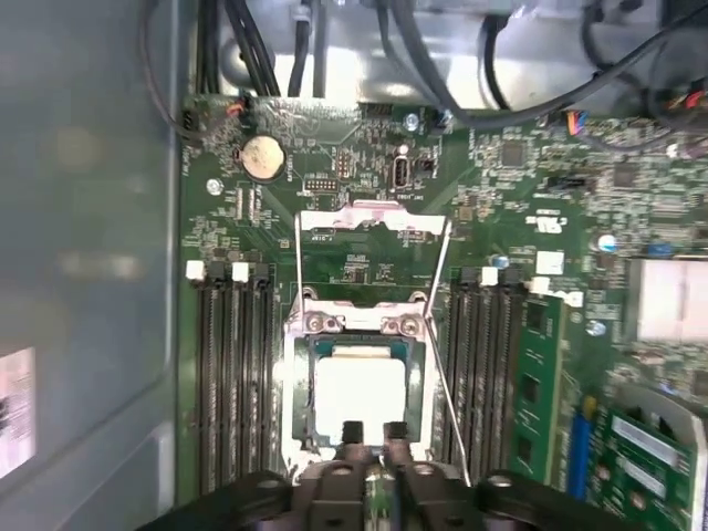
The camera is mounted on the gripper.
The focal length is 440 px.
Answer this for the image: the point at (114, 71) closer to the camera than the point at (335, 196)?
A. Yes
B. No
A. Yes
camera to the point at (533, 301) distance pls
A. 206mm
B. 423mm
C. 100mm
A. 206mm
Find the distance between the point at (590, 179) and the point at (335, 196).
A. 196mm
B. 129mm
B. 129mm
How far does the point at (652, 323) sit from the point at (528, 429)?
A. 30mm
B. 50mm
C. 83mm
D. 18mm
C. 83mm
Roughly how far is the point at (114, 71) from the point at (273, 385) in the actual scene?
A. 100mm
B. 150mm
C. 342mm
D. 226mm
B. 150mm
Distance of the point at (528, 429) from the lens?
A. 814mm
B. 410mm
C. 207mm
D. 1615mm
C. 207mm
